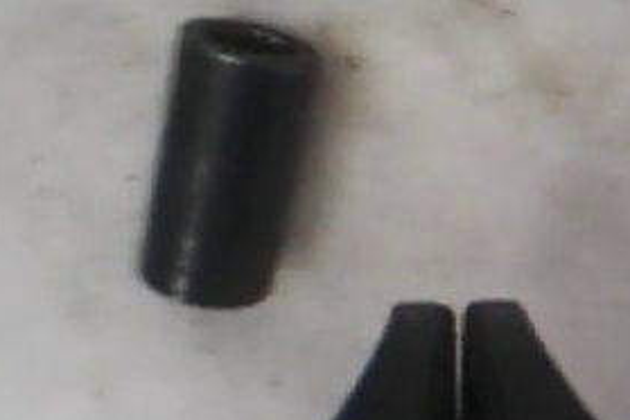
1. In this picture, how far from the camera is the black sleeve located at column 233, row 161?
Estimated at 13.7 centimetres.
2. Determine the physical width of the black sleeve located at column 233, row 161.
Close to 1.8 centimetres.
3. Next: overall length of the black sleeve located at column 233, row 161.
Roughly 3.7 centimetres at its longest.
